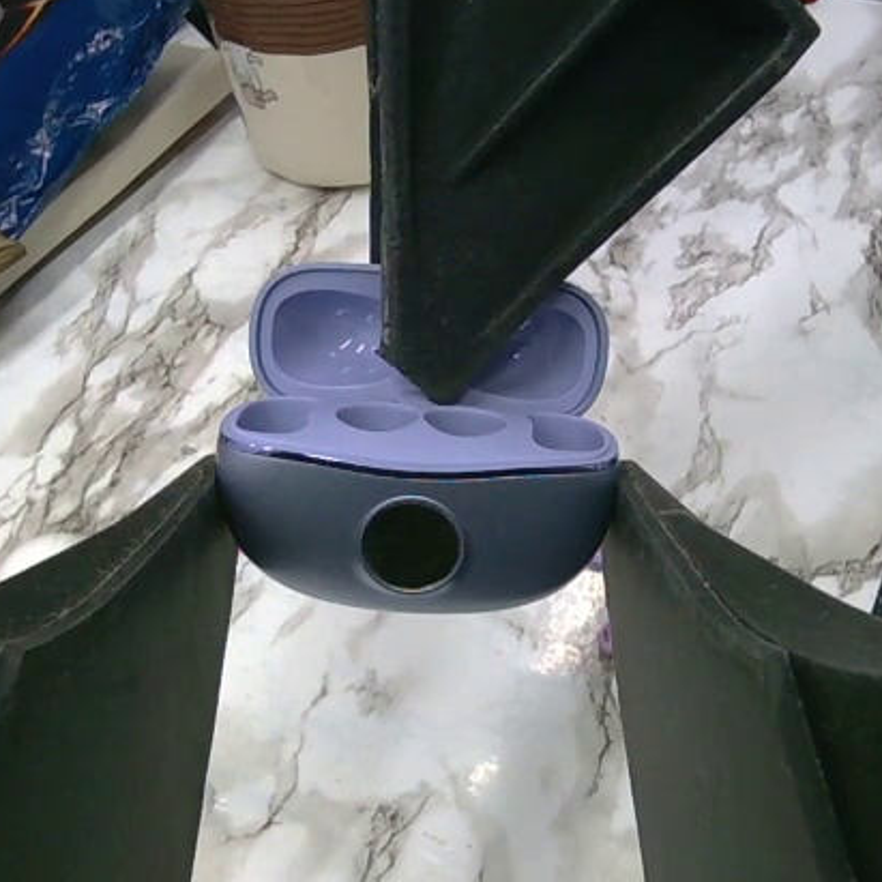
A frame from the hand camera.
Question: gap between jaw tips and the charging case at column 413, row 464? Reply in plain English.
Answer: The straight-line distance between the gripper tips and the charging case at column 413, row 464 is 1.1 in.

